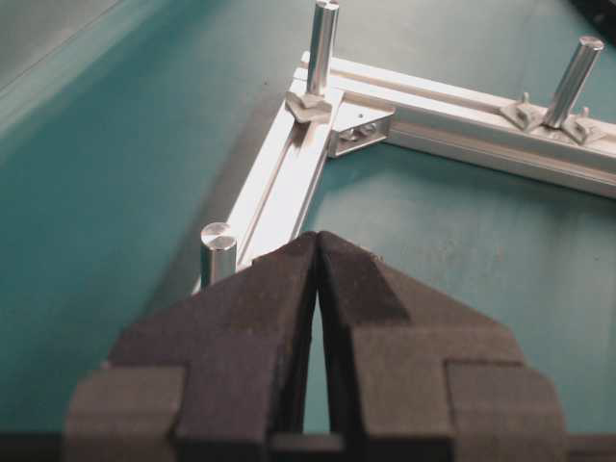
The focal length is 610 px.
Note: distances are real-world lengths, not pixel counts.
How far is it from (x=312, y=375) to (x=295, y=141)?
12.6 centimetres

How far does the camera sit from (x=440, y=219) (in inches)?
12.98

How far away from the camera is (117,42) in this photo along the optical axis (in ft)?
1.334

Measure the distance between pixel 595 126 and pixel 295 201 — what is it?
0.183 m

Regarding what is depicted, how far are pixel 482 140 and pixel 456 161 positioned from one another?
0.065 feet

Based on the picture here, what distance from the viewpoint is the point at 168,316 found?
80 mm

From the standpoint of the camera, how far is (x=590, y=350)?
87 mm

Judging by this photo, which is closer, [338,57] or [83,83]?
[83,83]

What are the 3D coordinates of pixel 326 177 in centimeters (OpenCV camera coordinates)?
(1.6, -2.8, 34.2)

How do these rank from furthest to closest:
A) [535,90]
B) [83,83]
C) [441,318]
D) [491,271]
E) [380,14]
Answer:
[380,14] > [535,90] > [83,83] > [491,271] > [441,318]

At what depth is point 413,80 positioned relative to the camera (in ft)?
1.201

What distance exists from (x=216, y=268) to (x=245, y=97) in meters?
0.208

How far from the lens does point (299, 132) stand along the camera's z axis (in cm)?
32.7

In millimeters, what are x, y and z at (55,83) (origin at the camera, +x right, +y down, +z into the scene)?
(-147, -88, 370)

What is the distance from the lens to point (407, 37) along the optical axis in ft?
1.487

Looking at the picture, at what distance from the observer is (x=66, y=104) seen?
358mm

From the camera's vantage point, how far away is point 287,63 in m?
0.413

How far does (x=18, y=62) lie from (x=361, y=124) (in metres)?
0.218

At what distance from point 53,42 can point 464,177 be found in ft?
0.901

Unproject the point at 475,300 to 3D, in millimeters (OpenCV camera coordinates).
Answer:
(37, 15, 126)

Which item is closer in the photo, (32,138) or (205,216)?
(205,216)

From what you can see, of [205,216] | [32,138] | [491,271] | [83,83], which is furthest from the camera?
[83,83]

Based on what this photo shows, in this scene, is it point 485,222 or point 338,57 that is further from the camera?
point 338,57
